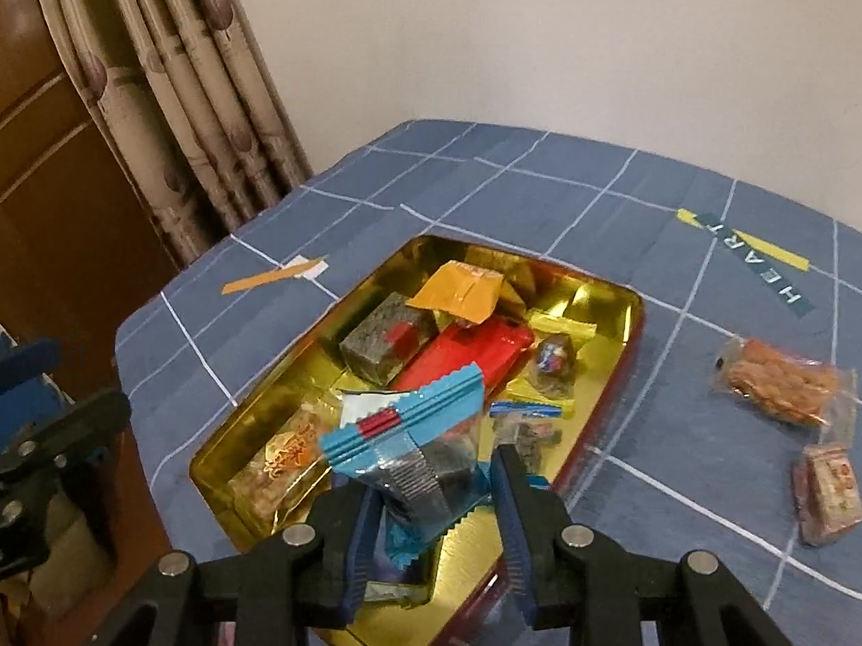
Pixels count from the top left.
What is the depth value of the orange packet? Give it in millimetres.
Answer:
270 millimeters
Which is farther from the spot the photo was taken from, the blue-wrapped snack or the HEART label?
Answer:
The HEART label
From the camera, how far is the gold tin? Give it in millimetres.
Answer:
227 millimeters
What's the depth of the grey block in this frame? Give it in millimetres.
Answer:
274 millimeters
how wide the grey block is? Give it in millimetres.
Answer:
61 millimeters
